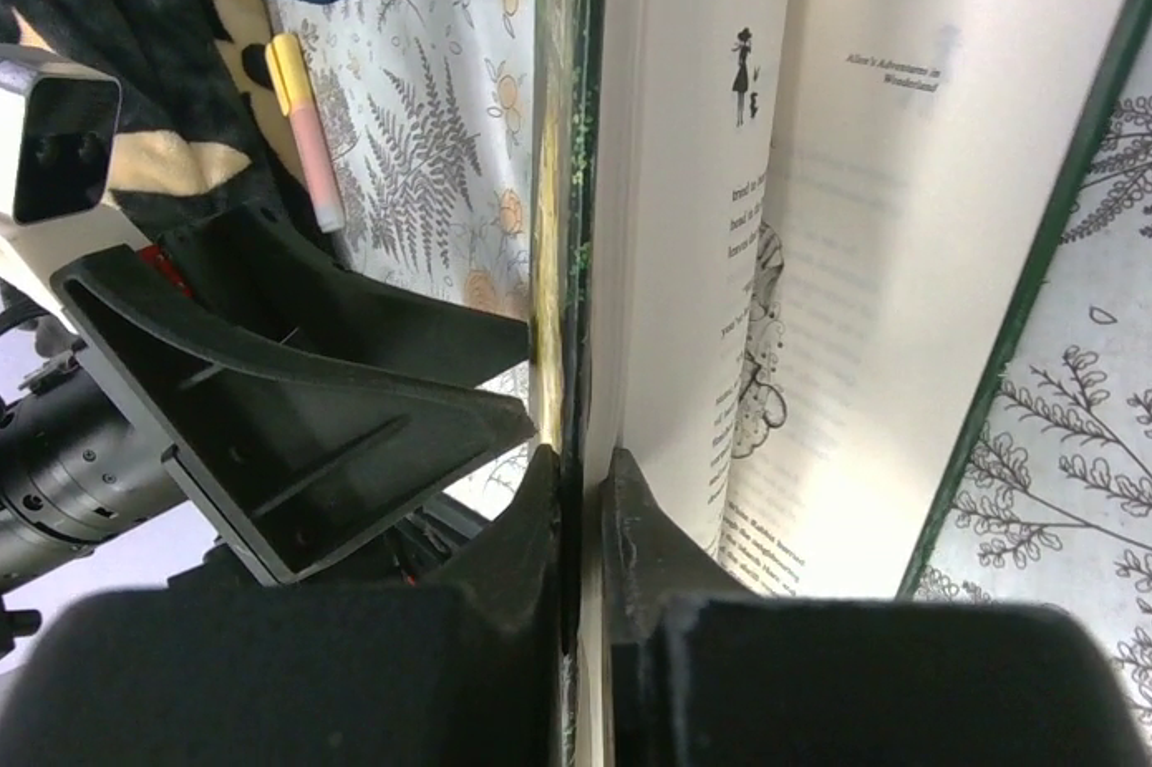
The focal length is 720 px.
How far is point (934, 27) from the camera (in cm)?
13.1
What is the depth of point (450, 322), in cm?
27.3
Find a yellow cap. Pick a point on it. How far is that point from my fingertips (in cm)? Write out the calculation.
Where the fingertips would meet: at (589, 466), depth ≈ 14.9 cm
Yellow cap: at (290, 83), depth ≈ 42.9 cm
Forward = object depth − fingertip depth = 42.9 − 14.9 = 28.0 cm
Right of the fingertips ≈ -18.2 cm
Down from the fingertips ≈ -19.6 cm
Straight-line distance = √(forward² + right² + down²) = √(28.0² + (-18.2)² + (-19.6)²) = 38.7 cm
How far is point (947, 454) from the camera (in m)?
0.152
